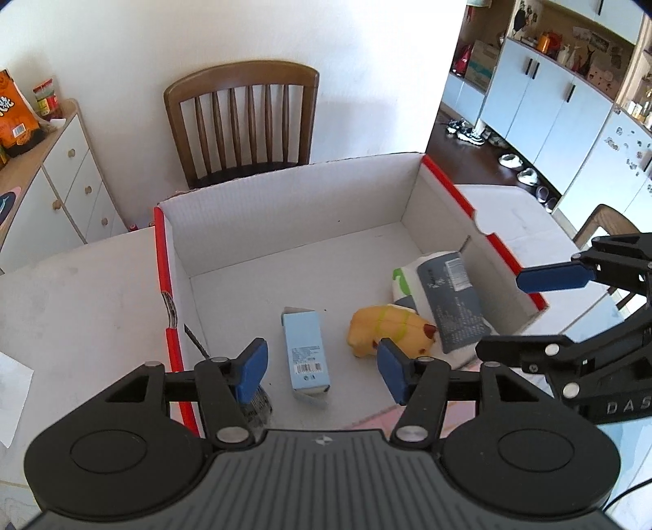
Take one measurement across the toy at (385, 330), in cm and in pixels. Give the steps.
Physical span: about 7.5 cm
Edge pixels: (349, 330), (436, 332)
Span in the image = sqrt((436 - 349)^2 + (332 - 330)^2) = 87 px
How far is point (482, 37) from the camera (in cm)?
175.9
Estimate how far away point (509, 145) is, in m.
1.96
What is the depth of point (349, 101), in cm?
94.4
